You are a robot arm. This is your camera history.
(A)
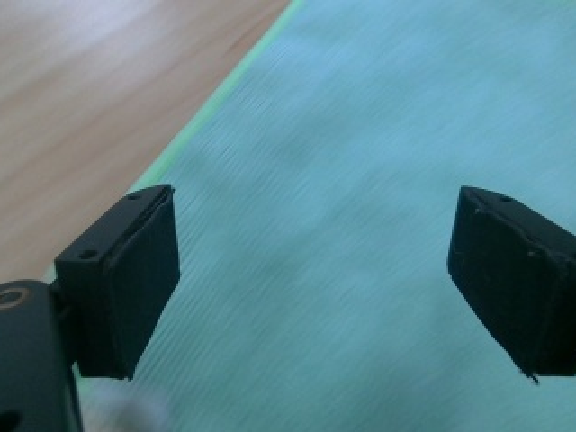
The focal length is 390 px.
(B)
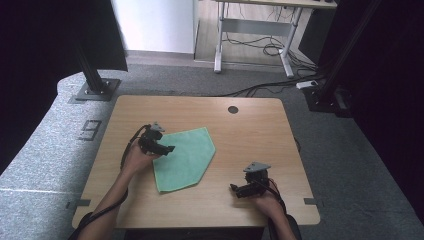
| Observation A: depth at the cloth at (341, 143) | 0.158 m |
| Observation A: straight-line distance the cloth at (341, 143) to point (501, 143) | 0.066 m |
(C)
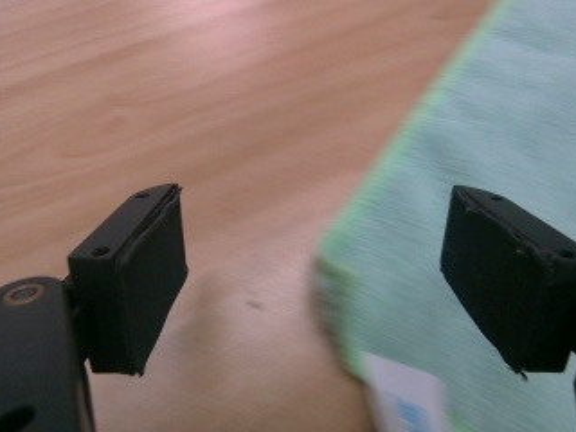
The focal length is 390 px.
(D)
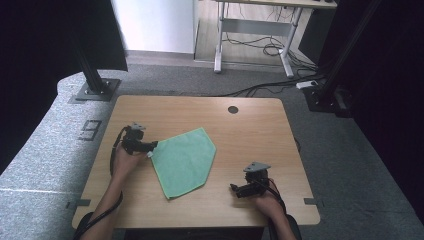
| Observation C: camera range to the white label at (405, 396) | 0.116 m |
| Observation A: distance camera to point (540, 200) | 0.149 m |
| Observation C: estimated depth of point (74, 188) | 0.142 m |
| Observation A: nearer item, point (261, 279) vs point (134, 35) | point (261, 279) |
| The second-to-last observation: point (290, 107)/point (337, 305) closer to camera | point (337, 305) |
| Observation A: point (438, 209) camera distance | 0.147 m |
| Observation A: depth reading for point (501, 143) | 0.159 m |
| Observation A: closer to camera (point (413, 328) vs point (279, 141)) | point (413, 328) |
